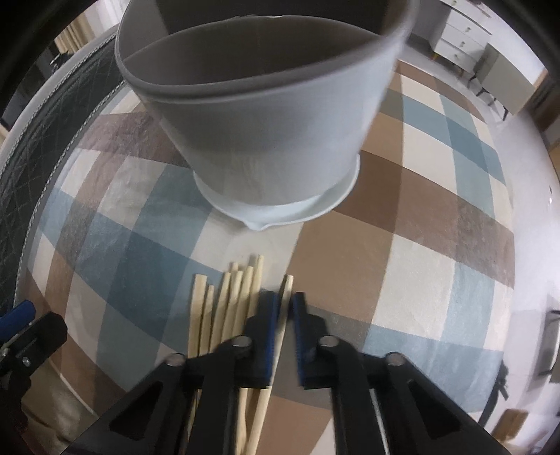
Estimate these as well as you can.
* **distance camera to the spot at [198, 385]:** 0.060 m
* **farther of the spot at [148, 398] and the spot at [434, 236]:** the spot at [434, 236]
* **range the spot at [284, 281] to the spot at [199, 208]:** 0.073 m
* **closer one (the spot at [402, 348], the spot at [199, 208]):** the spot at [402, 348]
* **measured depth of the spot at [363, 285]:** 0.121 m
* **the spot at [284, 281] camera depth:** 0.121 m
